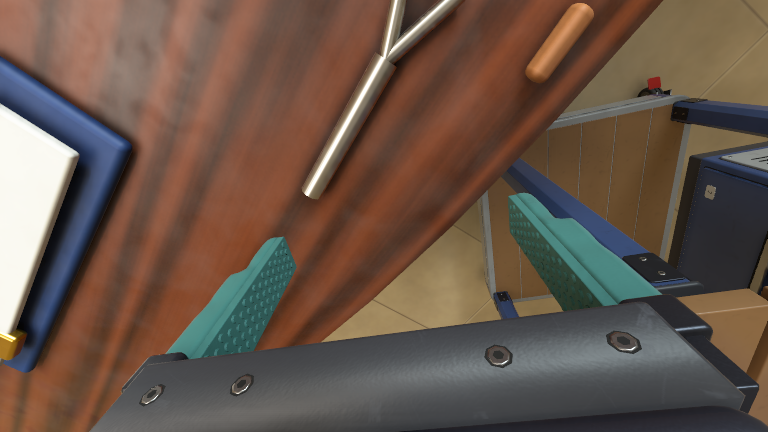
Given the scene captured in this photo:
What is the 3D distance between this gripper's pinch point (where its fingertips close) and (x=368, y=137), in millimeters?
97

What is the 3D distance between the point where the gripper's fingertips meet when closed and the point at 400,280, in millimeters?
1143

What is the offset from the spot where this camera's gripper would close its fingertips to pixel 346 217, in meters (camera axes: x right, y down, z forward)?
(-0.036, -0.008, 0.098)

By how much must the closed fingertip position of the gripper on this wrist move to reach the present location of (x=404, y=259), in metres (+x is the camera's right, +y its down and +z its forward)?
(0.014, 0.031, 0.128)

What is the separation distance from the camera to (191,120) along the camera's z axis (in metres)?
0.22

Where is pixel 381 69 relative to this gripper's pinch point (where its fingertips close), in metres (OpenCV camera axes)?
(-0.007, -0.100, 0.035)

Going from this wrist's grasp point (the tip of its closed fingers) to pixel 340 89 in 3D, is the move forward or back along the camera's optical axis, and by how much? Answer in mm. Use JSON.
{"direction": "forward", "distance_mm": 56}

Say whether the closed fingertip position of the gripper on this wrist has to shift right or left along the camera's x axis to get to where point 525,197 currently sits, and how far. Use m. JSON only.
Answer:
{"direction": "right", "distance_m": 0.057}

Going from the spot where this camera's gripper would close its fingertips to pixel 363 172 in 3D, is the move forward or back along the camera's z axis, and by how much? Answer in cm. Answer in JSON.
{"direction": "forward", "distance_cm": 8.1}

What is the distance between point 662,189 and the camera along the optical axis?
2.890 ft

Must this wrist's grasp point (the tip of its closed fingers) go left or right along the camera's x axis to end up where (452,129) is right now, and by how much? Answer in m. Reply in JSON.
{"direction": "right", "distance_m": 0.044}

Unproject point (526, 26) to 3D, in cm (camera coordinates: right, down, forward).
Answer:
(8.8, -11.7, 18.8)

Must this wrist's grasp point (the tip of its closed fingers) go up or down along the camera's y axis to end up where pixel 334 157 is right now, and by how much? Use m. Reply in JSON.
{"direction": "up", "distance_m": 0.050}

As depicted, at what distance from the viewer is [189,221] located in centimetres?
25.9

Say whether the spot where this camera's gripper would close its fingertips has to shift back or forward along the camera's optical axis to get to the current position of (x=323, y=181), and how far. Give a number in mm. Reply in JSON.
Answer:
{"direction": "forward", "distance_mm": 70}

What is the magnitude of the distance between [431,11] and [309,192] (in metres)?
0.14

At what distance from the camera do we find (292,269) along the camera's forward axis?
158 millimetres

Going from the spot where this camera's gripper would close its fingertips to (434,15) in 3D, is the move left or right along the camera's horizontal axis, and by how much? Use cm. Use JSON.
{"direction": "right", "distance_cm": 2.4}
